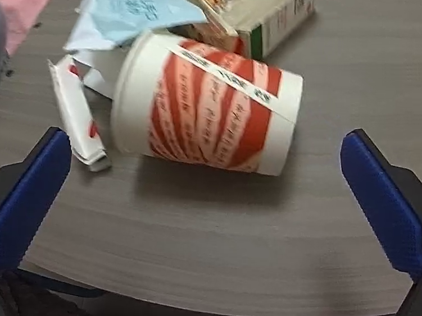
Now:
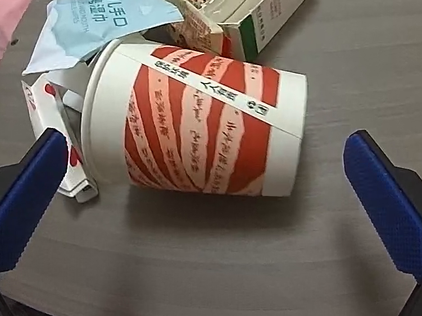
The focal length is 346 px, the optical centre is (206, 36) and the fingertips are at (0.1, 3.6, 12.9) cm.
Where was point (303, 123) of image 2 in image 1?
[297, 113]
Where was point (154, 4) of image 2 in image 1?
[181, 5]
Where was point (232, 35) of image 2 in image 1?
[244, 38]
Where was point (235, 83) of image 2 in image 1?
[246, 75]
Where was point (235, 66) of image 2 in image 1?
[246, 62]
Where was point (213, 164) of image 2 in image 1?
[222, 138]
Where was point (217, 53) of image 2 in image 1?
[230, 51]
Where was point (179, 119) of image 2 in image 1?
[198, 99]
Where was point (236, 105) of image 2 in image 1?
[246, 92]
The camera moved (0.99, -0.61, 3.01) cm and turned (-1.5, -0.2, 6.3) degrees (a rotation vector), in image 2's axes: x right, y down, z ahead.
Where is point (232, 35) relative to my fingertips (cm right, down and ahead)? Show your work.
Match in image 1: (244, 38)
Lens distortion: small
Without the rotation = (244, 38) rotated by (1.5, 0.2, -6.3) degrees = (245, 25)
Shift in x = 245 - 232 = 13 px
Pixels from centre = 245 - 206 = 39 px
Depth = (focal length * move right - pixels from centre * move ahead) / shift = (346 * 0.99 - 39 * 3.01) / 13 = (342.54 - 117.39) / 13 = 225.15 / 13 = 17.3 cm
Right of the camera = (x - centre x) * depth / focal length = (232 - 206) * 17.3 / 346 = 1.3 cm
Down from the camera = (y - centre y) * depth / focal length = (35 - 36) * 17.3 / 346 = -0.1 cm
Offset = (right, down, depth) - fingertips = (1.3, -0.1, 17.3) - (0.1, 3.6, 12.9) = (1.2, -3.7, 4.4) cm
Would the fingertips close on that exact spot? no
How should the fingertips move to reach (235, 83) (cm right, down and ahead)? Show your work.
Match in image 1: (246, 75)
Lens distortion: small
Without the rotation = (246, 75) rotated by (1.5, 0.2, -6.3) degrees = (251, 61)
Shift in y = 61 - 83 = -22 px
Pixels from centre = 61 - 36 = 25 px
Depth = (focal length * move down - pixels from centre * move ahead) / shift = (346 * (-0.61) - 25 * 3.01) / (-22) = (-211.06 - 75.25) / (-22) = -286.31 / (-22) = 13.0 cm
Right of the camera = (x - centre x) * depth / focal length = (235 - 206) * 13.0 / 346 = 1.1 cm
Down from the camera = (y - centre y) * depth / focal length = (83 - 36) * 13.0 / 346 = 1.8 cm
Offset = (right, down, depth) - fingertips = (1.1, 1.8, 13.0) - (0.1, 3.6, 12.9) = (1.0, -1.8, 0.1) cm
Would the fingertips close on that exact spot? maybe
